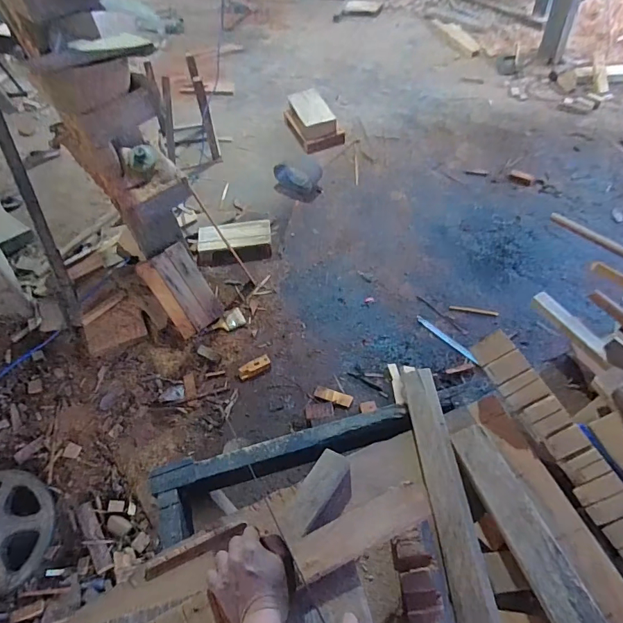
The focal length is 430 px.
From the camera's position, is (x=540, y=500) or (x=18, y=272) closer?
(x=540, y=500)

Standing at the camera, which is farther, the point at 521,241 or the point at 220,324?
the point at 521,241

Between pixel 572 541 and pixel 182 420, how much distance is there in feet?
3.959

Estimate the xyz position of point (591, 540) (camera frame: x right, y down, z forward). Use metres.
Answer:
(0.352, 0.291, 0.535)

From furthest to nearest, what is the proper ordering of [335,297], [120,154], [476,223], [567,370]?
1. [476,223]
2. [335,297]
3. [120,154]
4. [567,370]

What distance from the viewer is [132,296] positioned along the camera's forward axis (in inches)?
65.90

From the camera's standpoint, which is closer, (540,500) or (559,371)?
(540,500)

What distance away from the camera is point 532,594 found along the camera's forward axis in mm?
544

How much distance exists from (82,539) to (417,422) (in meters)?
1.166

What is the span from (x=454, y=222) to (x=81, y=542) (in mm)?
1914

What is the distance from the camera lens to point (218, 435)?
142.0 centimetres

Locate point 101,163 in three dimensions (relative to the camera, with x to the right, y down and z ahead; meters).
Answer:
(-0.621, -0.428, 1.278)

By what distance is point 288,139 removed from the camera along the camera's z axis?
2.476 m

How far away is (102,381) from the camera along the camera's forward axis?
5.110ft

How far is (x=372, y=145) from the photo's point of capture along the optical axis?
248.7 cm

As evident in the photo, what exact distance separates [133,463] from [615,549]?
130.3 centimetres

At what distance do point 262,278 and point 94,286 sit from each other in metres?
0.706

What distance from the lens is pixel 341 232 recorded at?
6.582 feet

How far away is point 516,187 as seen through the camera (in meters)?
2.155

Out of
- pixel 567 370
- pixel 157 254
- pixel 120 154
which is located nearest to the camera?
pixel 567 370

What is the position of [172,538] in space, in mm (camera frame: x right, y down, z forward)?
(-219, 355, 627)

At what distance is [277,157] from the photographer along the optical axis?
2.407 metres

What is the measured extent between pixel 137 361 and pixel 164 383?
0.153 m
